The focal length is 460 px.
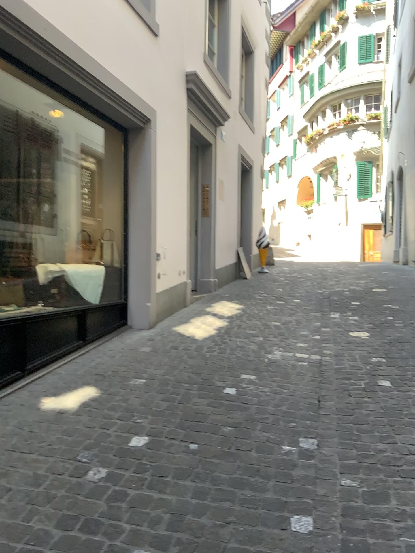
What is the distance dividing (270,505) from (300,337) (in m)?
2.56

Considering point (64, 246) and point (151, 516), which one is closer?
point (151, 516)

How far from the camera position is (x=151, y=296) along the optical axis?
482cm

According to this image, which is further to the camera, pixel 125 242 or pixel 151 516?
pixel 125 242

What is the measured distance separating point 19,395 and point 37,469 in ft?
3.12

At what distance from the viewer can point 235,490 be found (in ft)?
6.67

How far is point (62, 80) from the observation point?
11.7ft

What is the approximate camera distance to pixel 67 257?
465 cm

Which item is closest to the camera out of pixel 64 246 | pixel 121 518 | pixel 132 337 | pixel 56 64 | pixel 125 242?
pixel 121 518

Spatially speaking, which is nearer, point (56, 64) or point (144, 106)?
point (56, 64)

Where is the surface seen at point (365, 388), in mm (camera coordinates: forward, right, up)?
(3102, 1056, -767)

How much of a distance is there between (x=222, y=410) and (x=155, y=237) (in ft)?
8.04

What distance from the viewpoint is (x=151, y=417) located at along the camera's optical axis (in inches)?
107

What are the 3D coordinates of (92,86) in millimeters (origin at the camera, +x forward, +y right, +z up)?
(3697, -926, 1512)

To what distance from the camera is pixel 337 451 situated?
2.35 meters

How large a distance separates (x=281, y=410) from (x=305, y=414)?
0.48ft

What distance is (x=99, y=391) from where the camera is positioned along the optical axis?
3.10 metres

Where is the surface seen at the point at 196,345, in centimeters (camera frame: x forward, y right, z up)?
(414, -10, -64)

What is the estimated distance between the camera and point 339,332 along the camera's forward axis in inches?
176

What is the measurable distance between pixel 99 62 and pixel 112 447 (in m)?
2.89

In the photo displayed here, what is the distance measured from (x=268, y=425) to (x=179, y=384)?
81 cm

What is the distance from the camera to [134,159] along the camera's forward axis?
4852 mm

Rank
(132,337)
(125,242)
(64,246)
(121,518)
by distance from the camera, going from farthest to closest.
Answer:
(125,242) → (64,246) → (132,337) → (121,518)
